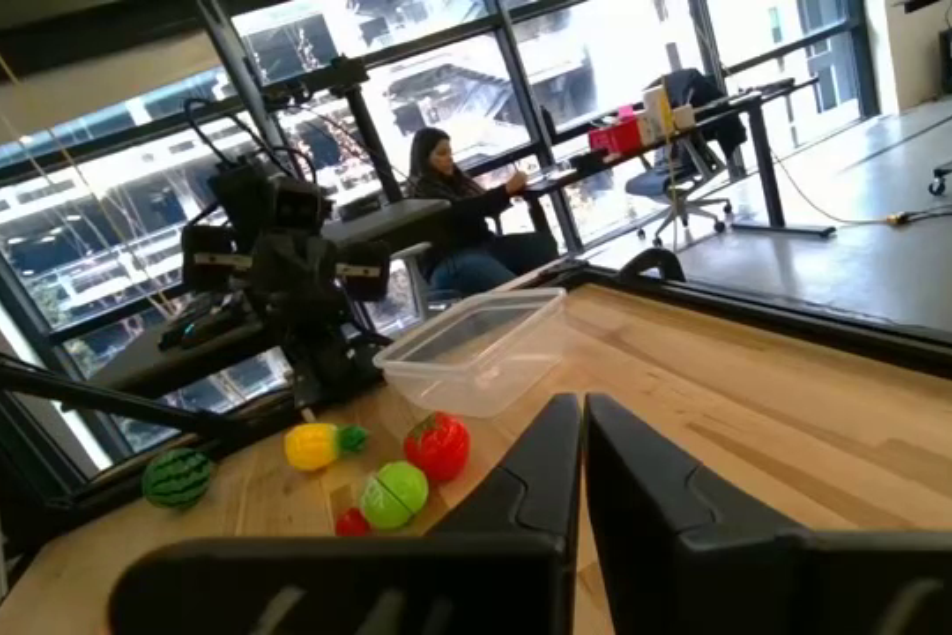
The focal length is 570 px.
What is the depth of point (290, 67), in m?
3.131
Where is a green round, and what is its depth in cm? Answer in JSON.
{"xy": [177, 475], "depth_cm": 58.7}
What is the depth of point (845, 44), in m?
4.091
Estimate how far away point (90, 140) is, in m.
2.766
